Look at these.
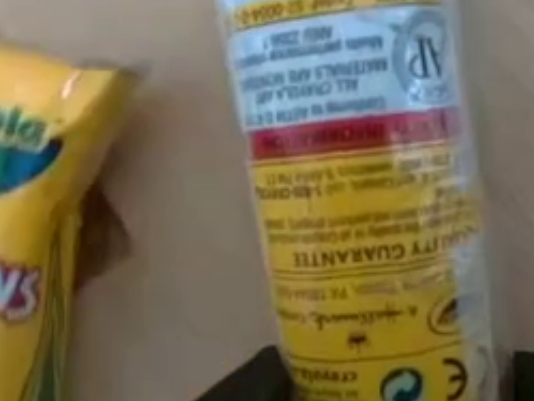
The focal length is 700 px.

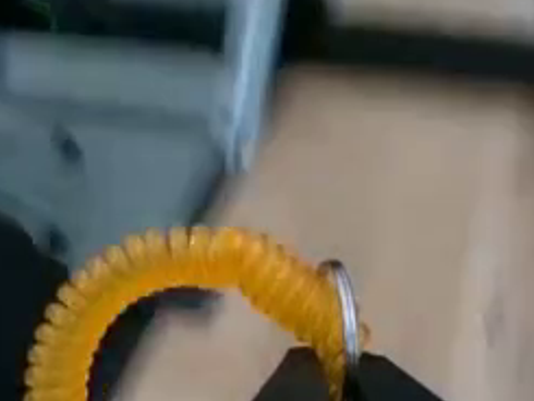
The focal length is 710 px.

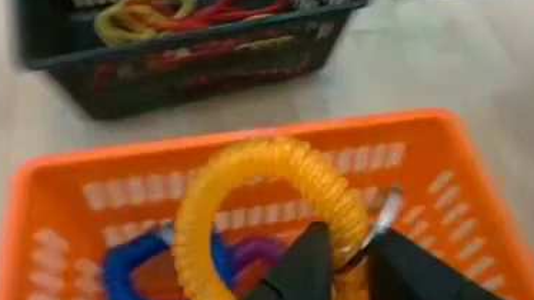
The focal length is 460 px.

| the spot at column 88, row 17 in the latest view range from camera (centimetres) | 27.4 |
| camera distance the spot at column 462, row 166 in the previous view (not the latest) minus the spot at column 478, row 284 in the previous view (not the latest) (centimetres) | 7.1 |
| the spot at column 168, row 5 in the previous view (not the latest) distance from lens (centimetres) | 53.2 |
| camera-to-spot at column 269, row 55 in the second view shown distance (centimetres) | 41.7 |
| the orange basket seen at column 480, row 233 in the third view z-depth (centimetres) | 15.3 |
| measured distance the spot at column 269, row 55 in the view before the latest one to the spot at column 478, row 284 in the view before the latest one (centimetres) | 17.8 |
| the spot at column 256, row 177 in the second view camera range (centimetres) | 40.9 |
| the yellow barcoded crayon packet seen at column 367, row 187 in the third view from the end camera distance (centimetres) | 8.6 |
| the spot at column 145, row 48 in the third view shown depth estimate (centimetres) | 19.2 |
